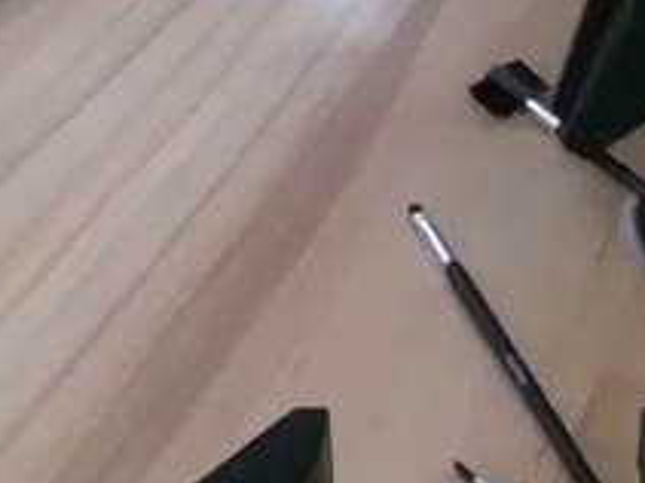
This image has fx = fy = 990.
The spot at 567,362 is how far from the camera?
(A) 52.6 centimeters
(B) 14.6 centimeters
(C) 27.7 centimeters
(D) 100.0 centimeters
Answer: C
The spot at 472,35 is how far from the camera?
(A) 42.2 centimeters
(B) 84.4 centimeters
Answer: A
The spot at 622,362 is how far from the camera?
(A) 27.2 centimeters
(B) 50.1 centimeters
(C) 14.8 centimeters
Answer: A
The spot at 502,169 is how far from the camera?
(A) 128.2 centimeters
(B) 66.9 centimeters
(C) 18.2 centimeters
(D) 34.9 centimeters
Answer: D
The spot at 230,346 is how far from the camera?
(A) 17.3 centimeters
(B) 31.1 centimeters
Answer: B
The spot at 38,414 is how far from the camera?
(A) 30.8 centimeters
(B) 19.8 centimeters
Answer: A
